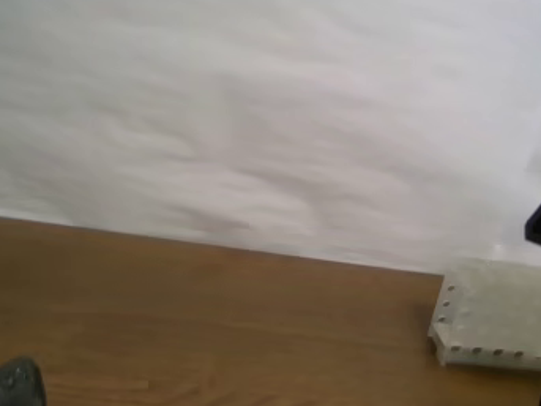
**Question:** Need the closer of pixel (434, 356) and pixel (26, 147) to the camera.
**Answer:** Pixel (434, 356).

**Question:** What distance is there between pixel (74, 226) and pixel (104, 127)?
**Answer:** ~144 mm.

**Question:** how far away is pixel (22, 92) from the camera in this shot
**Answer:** ~609 mm.

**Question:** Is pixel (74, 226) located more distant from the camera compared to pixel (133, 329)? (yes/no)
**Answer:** Yes.

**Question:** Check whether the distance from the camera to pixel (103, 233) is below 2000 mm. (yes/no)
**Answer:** Yes.

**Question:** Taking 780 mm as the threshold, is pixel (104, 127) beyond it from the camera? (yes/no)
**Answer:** No.

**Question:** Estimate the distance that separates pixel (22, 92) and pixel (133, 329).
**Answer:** ~319 mm.

